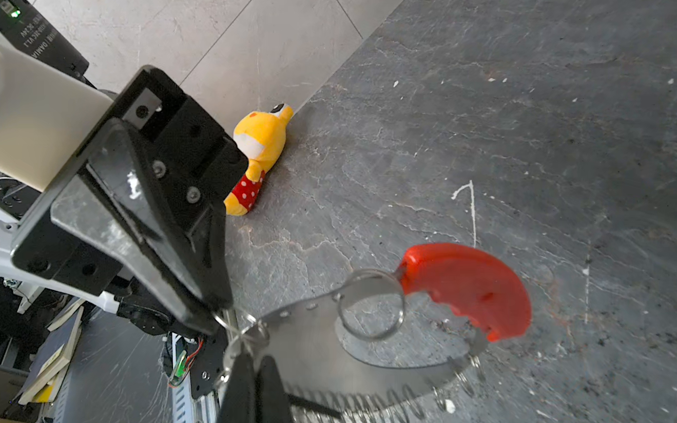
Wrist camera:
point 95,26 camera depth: 19.0 inches
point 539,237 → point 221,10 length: 21.9 inches
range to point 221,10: 22.0 inches
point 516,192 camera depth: 14.4 inches
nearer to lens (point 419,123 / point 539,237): Point 539,237
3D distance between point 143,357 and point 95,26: 21.3 inches
